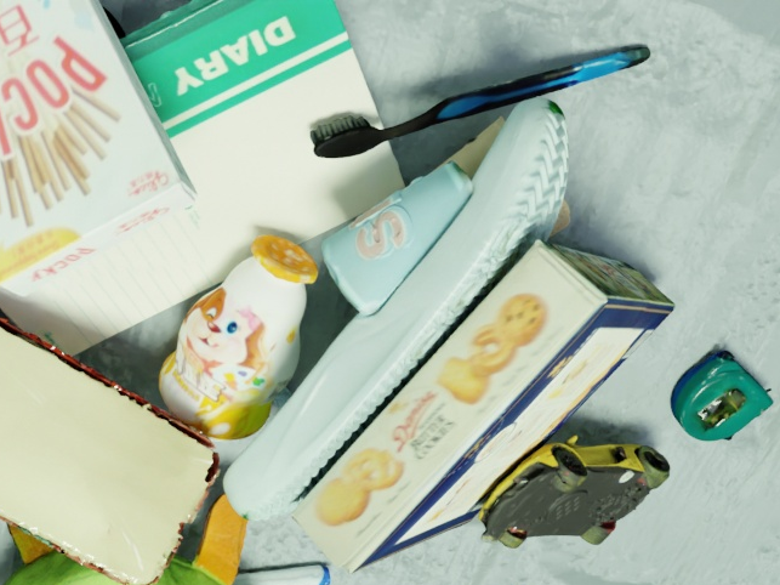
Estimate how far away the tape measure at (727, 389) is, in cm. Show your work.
Opposite edges: (682, 427), (749, 373)
Physical size ≈ 5.4 cm
Size in the image = √((749 − 682)² + (427 − 373)²) = 86 px
Focal length ≈ 1110 px
Distance = focal length × physical size ÷ size in the image = 1110 × 5.4 ÷ 86 = 69.7 cm
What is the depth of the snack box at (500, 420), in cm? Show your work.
Opposite edges: (619, 260), (329, 560)
Physical size ≈ 21.8 cm
Size in the image = √((619 − 329)² + (560 − 260)²) = 417 px
Distance = focal length × physical size ÷ size in the image = 1110 × 21.8 ÷ 417 = 58.0 cm
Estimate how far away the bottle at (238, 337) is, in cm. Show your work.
Opposite edges: (297, 244), (191, 426)
Physical size ≈ 10.8 cm
Size in the image = √((297 − 191)² + (426 − 244)²) = 211 px
Distance = focal length × physical size ÷ size in the image = 1110 × 10.8 ÷ 211 = 56.8 cm
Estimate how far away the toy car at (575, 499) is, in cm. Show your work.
Opposite edges: (490, 491), (662, 484)
Physical size ≈ 10.3 cm
Size in the image = √((662 − 490)² + (491 − 484)²) = 172 px
Distance = focal length × physical size ÷ size in the image = 1110 × 10.3 ÷ 172 = 66.5 cm
